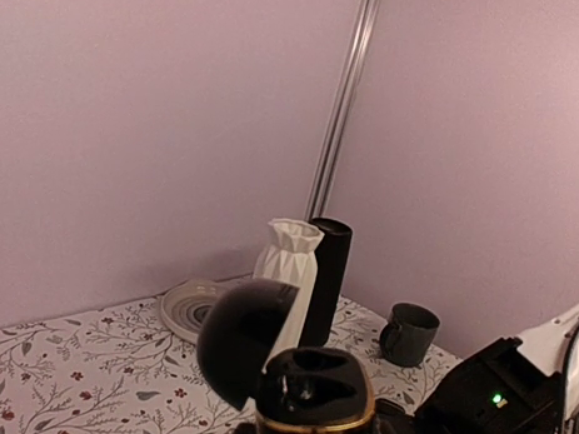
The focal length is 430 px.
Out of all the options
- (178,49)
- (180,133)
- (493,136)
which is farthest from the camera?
(493,136)

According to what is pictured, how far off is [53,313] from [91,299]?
0.236 feet

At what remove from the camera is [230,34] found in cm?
67.1

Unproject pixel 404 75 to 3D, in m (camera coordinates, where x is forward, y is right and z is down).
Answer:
(0.861, 0.245, -0.305)

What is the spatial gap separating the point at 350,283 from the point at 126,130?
24.31 inches

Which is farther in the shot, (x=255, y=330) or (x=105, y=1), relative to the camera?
(x=105, y=1)

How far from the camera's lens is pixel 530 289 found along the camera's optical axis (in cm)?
72.0

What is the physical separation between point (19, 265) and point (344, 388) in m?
0.60

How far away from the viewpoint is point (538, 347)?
0.806 ft

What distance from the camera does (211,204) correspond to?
0.79m

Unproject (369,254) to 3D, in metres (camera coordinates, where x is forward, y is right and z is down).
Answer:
(0.948, 0.180, 0.085)

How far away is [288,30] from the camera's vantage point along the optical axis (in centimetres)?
76.4

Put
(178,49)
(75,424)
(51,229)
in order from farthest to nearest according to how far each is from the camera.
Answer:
1. (178,49)
2. (51,229)
3. (75,424)

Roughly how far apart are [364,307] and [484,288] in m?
0.29

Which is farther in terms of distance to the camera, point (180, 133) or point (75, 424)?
point (180, 133)

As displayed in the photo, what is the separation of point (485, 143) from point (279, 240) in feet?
1.63

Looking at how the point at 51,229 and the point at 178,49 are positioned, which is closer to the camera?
the point at 51,229

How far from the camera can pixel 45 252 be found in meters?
0.56

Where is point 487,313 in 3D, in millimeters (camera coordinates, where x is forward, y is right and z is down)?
(778, 395, 193)

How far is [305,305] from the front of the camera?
539mm

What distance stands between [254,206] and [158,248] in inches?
9.19

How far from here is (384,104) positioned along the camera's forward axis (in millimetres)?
900

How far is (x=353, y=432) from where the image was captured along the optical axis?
6.6 cm
